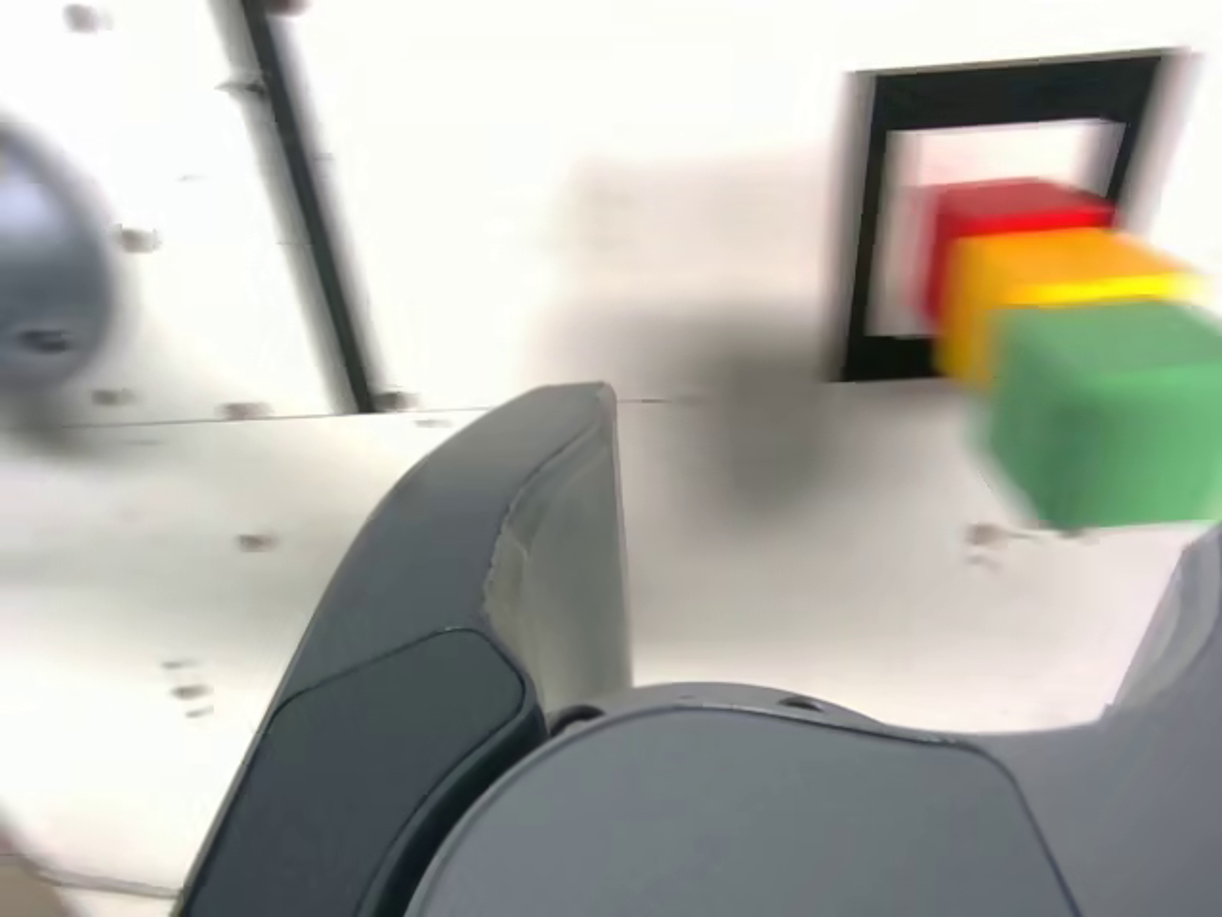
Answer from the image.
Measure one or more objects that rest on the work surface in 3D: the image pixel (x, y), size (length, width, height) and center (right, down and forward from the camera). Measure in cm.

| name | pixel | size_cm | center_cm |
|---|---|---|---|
| red cube | [995, 207] | [5.4, 2.6, 4.3] | [11.4, -7.4, 23.1] |

